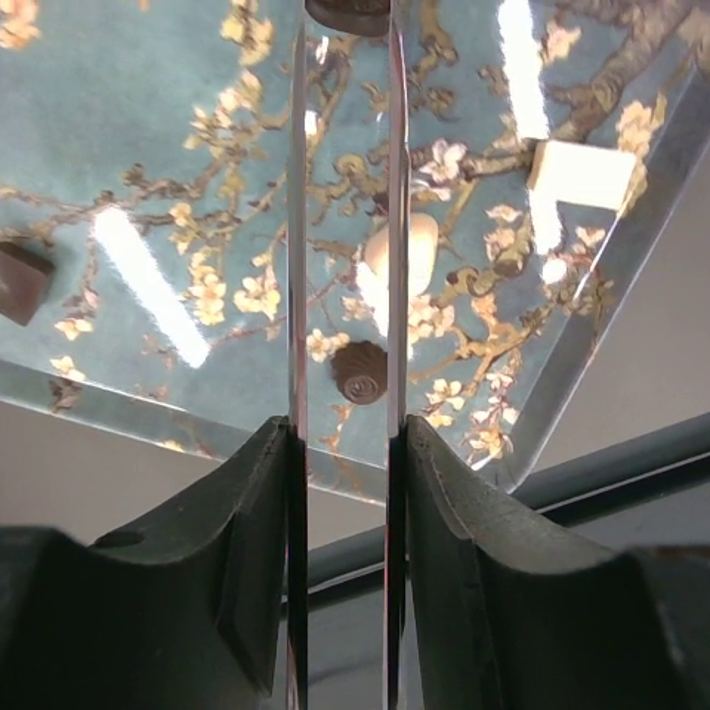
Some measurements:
Input: If the gripper drifted off the dark round swirl and ended up over the white square at (585, 173), which way did it drift, left or right?
Output: Right
Input: To push the white square at (585, 173) away from the gripper, which side of it should your hand go on, left or right, as seen from the camera?
Output: Left
Input: Viewed from the camera, which direction does the dark square at (9, 281) move if it trades places with the dark round swirl: left or right?
Output: Right
